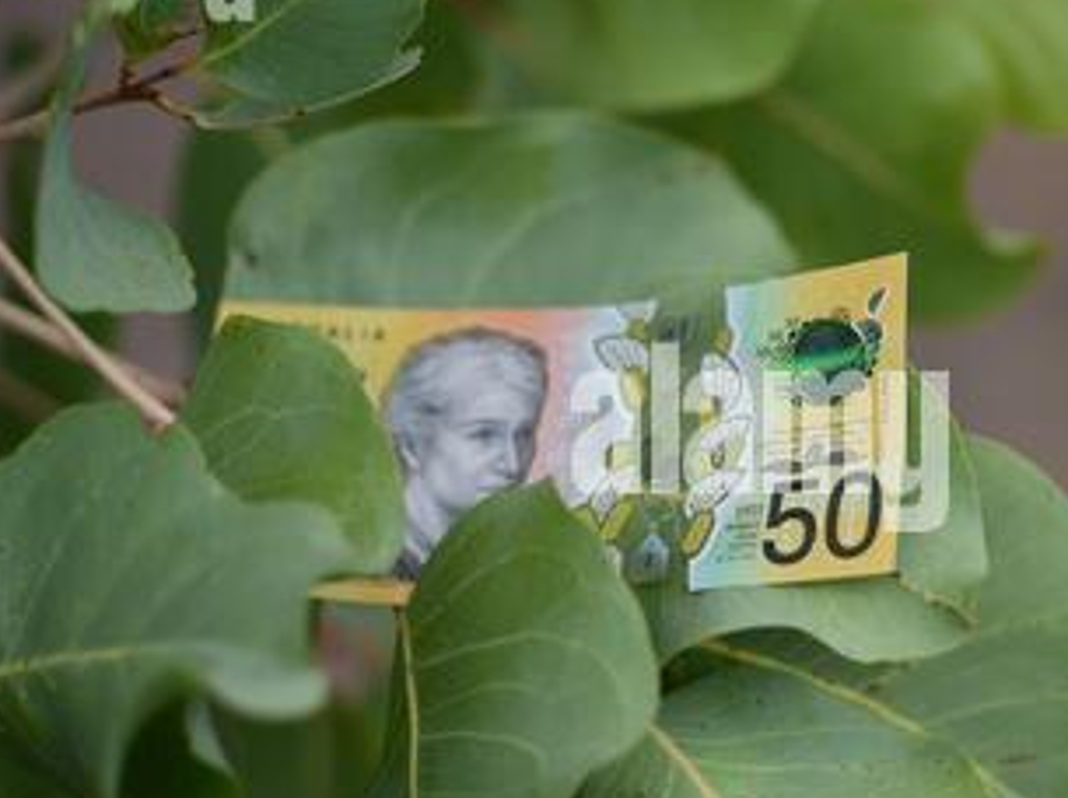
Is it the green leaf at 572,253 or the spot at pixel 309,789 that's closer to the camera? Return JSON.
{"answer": "green leaf at 572,253"}
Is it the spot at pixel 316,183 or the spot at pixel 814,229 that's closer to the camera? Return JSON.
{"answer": "spot at pixel 316,183"}
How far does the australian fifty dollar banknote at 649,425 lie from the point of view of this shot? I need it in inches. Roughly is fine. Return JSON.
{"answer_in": 30}
